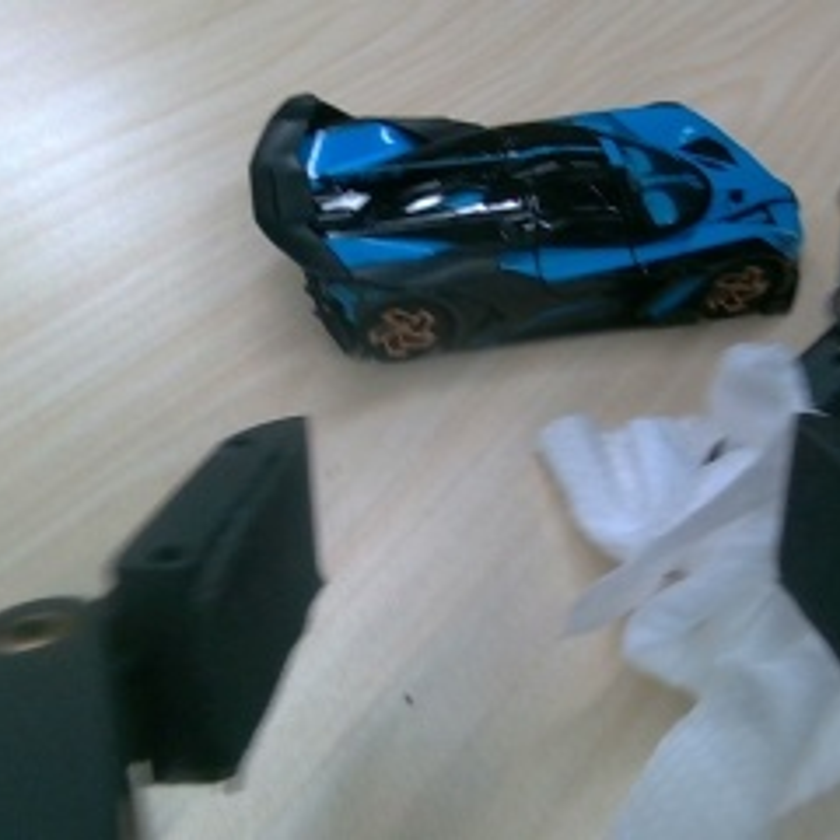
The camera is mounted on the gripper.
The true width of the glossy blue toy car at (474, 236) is 57 millimetres.
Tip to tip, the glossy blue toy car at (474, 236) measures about 139 millimetres.
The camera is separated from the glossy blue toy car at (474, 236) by 183 millimetres.
